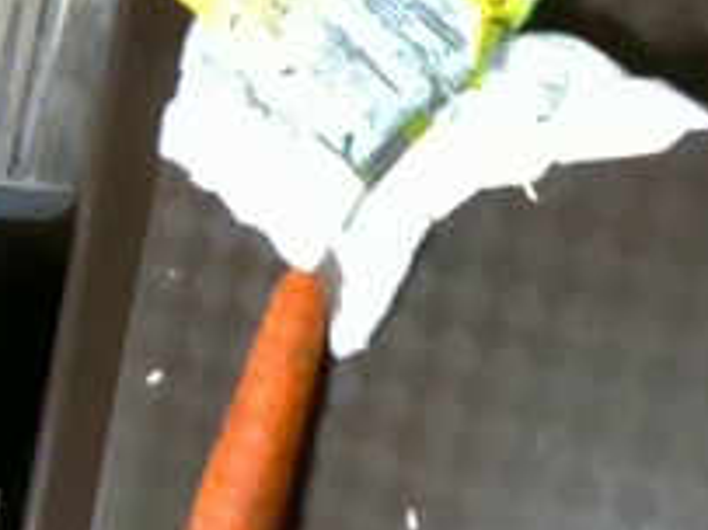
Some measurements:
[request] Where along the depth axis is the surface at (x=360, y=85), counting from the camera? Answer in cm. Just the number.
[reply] 30.5
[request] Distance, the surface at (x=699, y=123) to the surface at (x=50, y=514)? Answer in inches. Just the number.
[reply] 9.8
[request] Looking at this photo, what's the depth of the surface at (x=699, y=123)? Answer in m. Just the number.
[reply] 0.266
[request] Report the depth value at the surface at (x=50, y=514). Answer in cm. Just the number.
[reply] 39.8
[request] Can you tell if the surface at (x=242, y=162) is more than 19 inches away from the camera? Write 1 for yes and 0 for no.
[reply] 0
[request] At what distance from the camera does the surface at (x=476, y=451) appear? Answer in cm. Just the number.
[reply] 31.2
